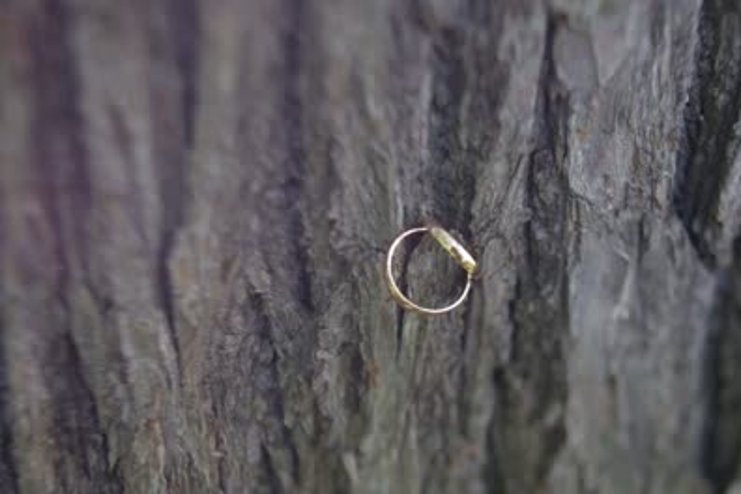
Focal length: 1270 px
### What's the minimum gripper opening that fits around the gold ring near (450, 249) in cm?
2.0

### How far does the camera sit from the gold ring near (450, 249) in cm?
29.6

